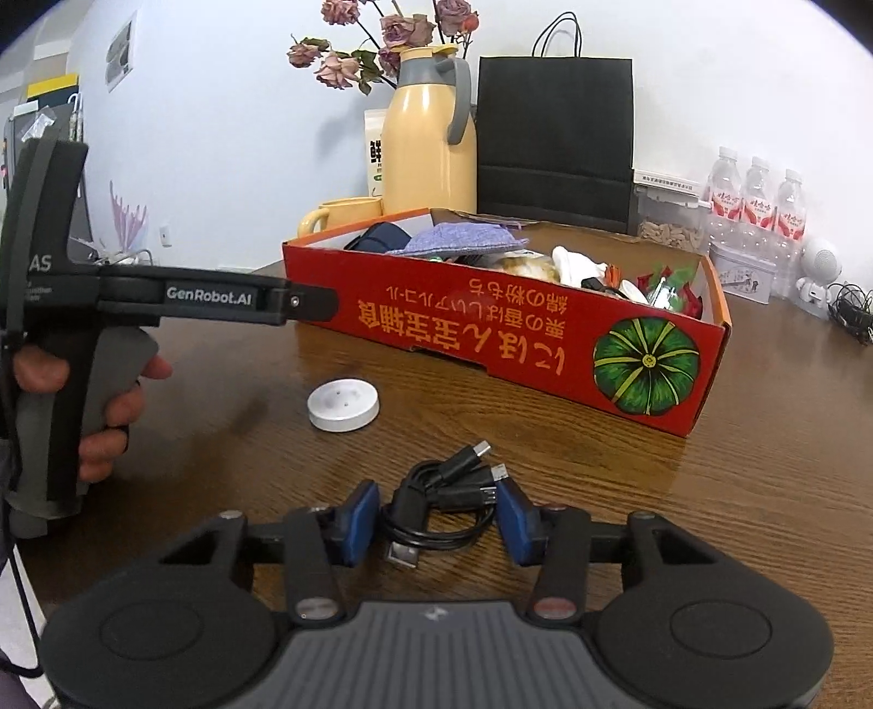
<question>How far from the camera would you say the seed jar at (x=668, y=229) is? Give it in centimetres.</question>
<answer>48.3 cm</answer>
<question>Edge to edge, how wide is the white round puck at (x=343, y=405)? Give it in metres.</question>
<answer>0.040 m</answer>
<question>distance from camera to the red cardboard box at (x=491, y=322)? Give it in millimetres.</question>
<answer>238 mm</answer>
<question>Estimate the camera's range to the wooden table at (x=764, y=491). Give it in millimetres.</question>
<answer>164 mm</answer>
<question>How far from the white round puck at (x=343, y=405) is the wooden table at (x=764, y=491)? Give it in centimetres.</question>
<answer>24.3 cm</answer>
